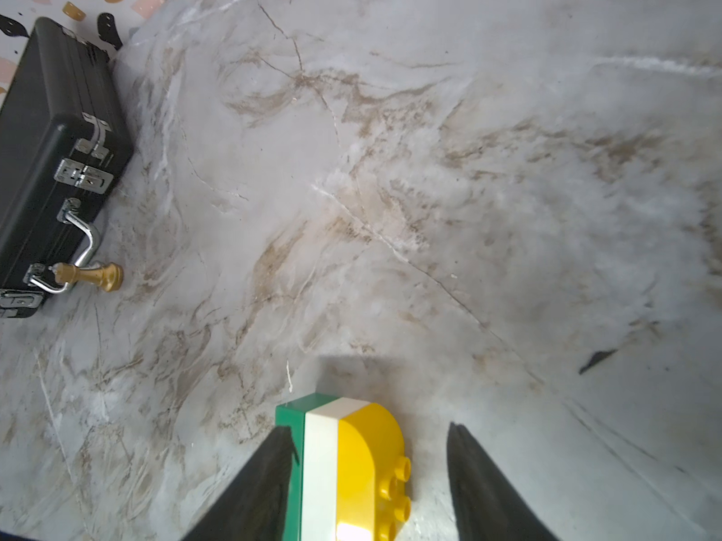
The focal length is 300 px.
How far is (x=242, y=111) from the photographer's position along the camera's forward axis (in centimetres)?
25.4

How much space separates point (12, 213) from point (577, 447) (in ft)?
1.685

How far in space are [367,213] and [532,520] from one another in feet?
0.483

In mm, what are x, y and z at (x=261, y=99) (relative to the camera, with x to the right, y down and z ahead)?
(-79, -128, 244)

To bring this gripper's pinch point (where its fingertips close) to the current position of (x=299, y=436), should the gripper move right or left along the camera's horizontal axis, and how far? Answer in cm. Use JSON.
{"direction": "left", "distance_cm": 3.1}

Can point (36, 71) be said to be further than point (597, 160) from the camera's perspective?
Yes

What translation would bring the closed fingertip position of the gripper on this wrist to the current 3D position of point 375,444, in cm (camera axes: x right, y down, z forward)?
(0.2, 1.7, 3.0)

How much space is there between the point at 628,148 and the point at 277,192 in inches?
7.80

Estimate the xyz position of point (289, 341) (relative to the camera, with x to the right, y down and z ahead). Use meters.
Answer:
(-0.046, 0.043, 0.200)

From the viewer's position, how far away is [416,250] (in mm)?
162

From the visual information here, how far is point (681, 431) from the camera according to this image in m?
0.103

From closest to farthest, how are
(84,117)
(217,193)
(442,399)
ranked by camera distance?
(442,399)
(217,193)
(84,117)

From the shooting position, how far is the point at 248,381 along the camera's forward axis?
21.5 centimetres

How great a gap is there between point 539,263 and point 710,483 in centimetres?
8.6

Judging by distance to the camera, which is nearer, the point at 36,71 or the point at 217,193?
the point at 217,193

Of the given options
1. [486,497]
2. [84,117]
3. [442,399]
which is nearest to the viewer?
[486,497]

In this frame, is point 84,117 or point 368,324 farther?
point 84,117

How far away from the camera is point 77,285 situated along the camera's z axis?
382 mm

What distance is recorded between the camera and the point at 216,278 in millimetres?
246

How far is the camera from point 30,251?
1.184 ft

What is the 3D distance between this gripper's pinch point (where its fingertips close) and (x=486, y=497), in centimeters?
3.9

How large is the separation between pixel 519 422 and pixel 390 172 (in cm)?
13.3

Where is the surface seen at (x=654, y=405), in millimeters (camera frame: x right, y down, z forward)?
(108, 46, 108)

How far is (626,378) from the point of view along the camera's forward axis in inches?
4.43

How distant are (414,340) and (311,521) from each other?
0.086 meters

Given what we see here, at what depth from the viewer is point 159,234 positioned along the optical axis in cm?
29.8

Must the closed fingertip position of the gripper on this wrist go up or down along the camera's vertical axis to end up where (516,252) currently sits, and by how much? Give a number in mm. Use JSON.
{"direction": "up", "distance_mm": 58}
